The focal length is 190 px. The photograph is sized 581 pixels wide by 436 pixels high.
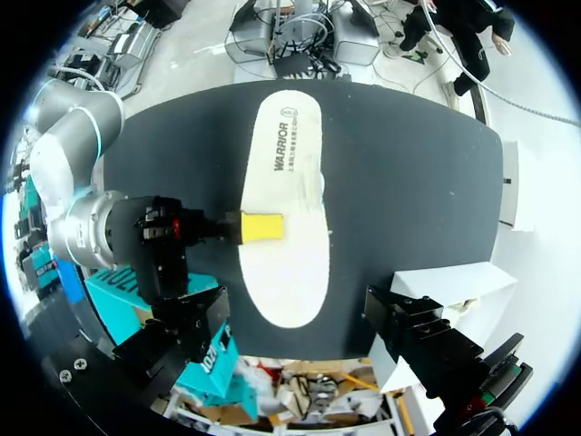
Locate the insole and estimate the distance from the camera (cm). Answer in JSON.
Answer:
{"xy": [286, 209], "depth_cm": 17.3}

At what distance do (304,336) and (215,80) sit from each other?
139.3 centimetres

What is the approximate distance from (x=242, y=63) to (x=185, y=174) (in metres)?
0.972

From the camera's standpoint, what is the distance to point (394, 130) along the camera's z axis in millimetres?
301

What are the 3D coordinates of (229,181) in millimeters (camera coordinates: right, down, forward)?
(-124, -80, 338)

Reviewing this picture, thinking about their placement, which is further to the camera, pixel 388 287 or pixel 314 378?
pixel 314 378

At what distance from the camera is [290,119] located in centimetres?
17.1

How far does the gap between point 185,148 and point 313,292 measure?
36.0cm

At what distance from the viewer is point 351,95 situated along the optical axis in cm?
29.0

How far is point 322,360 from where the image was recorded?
44.7 cm

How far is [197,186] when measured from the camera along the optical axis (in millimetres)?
343

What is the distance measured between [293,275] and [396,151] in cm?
30.0

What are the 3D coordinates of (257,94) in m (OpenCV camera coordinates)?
(-0.072, -0.241, 0.296)

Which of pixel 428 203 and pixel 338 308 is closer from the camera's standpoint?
pixel 428 203

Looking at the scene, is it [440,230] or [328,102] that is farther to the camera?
[440,230]

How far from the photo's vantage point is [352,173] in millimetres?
326

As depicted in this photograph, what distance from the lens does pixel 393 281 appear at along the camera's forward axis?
0.373 m

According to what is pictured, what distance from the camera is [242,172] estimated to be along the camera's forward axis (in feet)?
1.093
